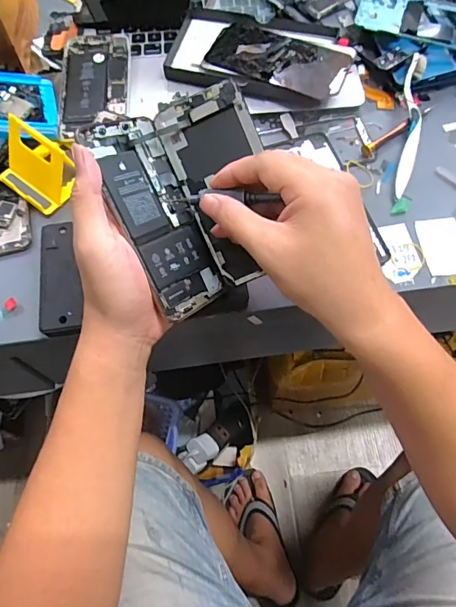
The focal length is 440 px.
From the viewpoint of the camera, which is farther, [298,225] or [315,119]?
[315,119]

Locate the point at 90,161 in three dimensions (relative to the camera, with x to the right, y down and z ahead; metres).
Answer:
(-0.093, -0.097, 0.298)

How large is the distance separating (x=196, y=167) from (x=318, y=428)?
840mm

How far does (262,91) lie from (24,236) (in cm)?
28.7

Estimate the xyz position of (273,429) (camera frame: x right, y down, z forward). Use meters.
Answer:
(0.109, 0.300, 1.046)

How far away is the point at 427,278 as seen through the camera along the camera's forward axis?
15.66 inches

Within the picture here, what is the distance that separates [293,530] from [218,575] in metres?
0.459

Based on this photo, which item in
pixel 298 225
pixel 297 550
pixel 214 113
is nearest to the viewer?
pixel 298 225

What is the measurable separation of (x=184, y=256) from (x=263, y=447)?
78.3 cm

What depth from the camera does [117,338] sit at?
31.4cm

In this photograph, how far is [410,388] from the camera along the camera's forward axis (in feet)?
0.948

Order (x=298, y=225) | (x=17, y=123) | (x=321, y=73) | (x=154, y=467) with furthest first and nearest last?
(x=154, y=467) → (x=321, y=73) → (x=17, y=123) → (x=298, y=225)

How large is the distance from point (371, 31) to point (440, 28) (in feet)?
0.258

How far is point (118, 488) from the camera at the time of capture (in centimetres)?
32.8

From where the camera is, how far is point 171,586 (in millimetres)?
498

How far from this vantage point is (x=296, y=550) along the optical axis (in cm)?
93.0

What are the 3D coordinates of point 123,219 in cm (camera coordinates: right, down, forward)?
(-7.6, -6.2, 32.1)

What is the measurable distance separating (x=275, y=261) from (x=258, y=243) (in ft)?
0.054

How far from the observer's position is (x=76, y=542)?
11.98 inches

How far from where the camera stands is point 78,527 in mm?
306

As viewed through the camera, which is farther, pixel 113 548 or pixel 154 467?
pixel 154 467

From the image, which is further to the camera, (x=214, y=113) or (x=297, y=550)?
(x=297, y=550)

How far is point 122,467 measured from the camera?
33.3cm
